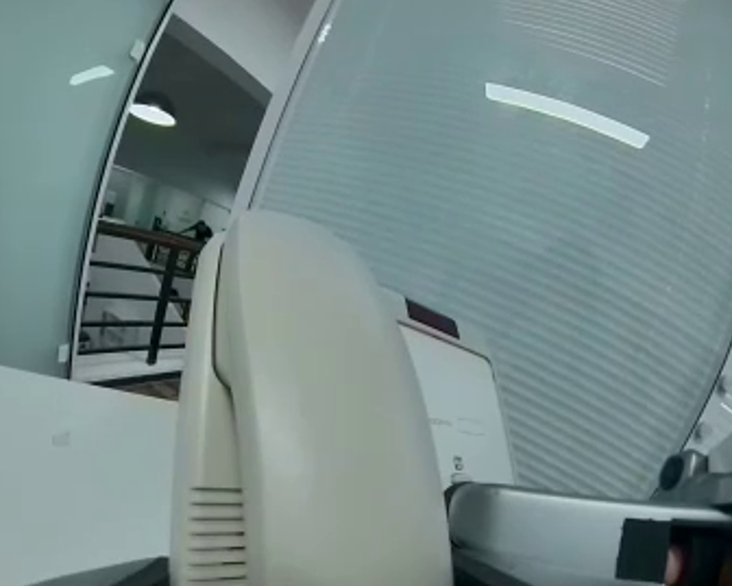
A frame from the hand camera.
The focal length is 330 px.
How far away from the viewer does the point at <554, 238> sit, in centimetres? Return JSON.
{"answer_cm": 57.0}

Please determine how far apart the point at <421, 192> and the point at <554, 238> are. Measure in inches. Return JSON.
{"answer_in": 10.0}

